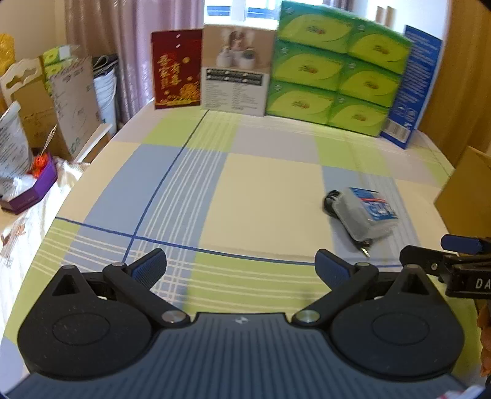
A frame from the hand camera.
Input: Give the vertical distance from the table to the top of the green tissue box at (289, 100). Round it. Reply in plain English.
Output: It reaches 7 centimetres.
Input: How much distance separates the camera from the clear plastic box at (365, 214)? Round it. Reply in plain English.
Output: That's 20 centimetres.
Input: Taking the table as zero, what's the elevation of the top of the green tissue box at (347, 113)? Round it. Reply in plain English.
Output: Its top is 7 centimetres up.
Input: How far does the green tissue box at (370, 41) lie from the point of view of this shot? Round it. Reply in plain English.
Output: About 29 centimetres.
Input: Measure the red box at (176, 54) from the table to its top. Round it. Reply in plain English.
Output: It stands 16 centimetres high.
